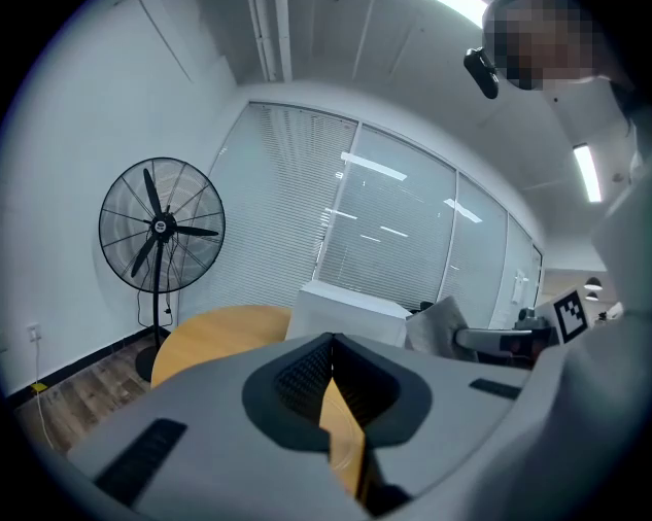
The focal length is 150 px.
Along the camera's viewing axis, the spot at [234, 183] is 40.3 inches out.
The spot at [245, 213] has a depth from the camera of 40.9 inches.
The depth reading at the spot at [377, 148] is 43.5 inches.
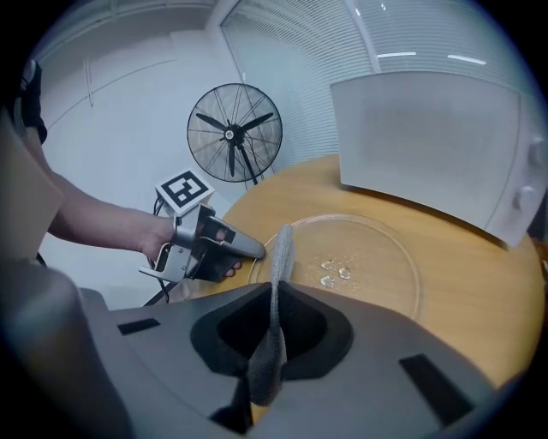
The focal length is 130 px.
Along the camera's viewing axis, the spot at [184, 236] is 5.3 inches out.
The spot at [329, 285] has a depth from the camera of 6.2 inches.
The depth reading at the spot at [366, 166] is 9.5 inches.
